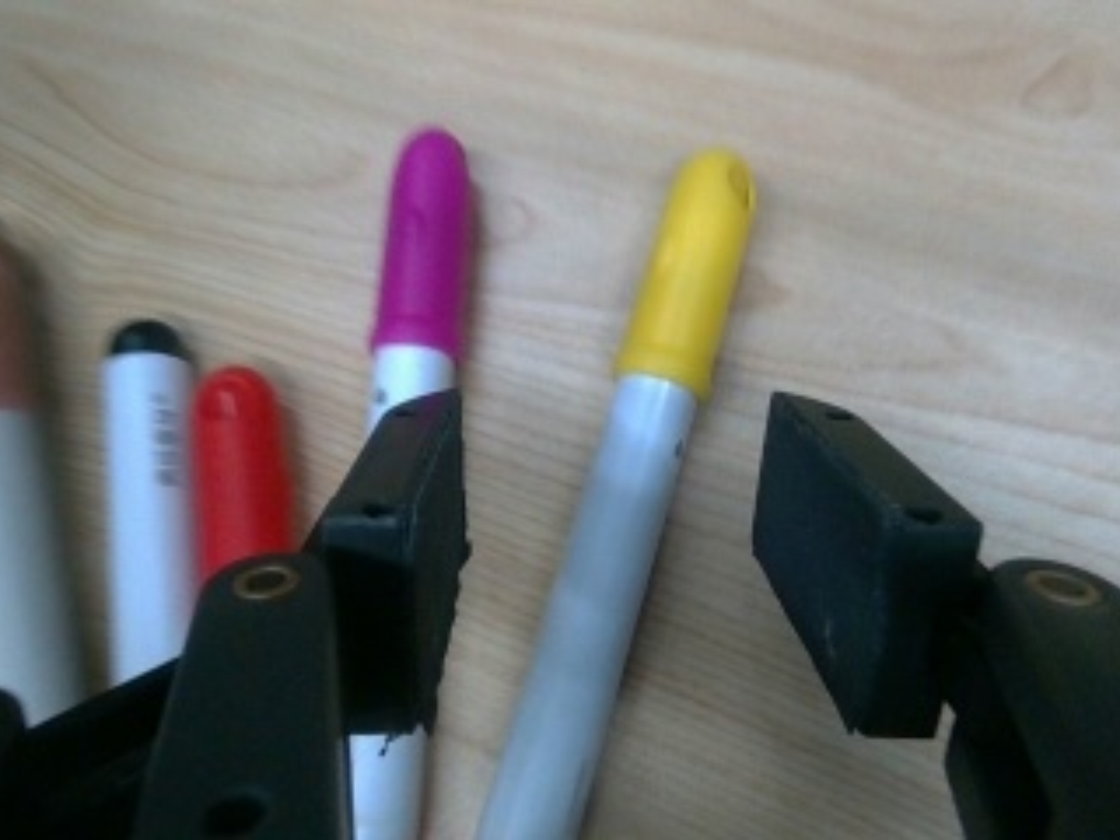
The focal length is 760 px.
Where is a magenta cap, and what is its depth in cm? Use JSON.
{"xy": [421, 288], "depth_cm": 13.8}
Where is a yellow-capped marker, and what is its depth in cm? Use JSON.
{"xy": [680, 313], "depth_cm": 13.3}
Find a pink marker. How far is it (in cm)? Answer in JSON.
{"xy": [428, 236], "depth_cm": 14.1}
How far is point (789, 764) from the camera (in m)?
0.123
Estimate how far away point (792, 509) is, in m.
0.092
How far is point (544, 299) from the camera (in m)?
0.151
